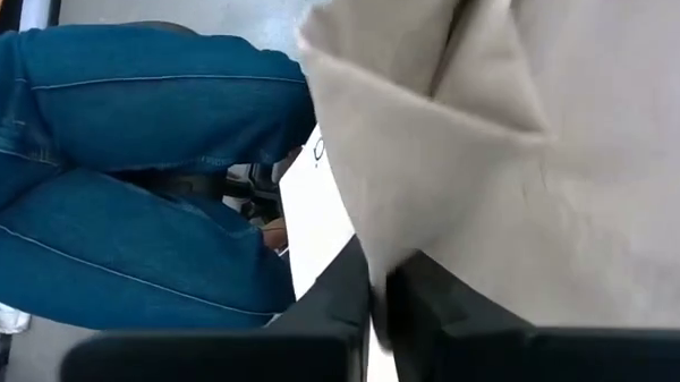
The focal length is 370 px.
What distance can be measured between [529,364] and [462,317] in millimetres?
20

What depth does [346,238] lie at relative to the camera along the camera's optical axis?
26.9 centimetres

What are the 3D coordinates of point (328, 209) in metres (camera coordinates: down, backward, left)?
(0.014, -0.282, 0.009)

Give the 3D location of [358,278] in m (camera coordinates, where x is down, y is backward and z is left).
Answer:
(0.017, -0.072, -0.004)

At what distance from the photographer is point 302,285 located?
29.2cm

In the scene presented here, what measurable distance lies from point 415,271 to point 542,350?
0.134ft

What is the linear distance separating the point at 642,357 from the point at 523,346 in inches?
0.40

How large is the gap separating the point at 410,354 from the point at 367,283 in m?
0.020

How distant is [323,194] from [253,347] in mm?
254

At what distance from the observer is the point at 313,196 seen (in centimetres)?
29.6

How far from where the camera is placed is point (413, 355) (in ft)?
0.250

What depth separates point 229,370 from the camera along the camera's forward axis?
34mm

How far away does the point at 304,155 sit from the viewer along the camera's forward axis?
311 millimetres

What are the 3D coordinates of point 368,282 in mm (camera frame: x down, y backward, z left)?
(19, -75, -6)

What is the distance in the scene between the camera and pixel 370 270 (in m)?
0.082

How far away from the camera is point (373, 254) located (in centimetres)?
8.3

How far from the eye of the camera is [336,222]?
10.86 inches
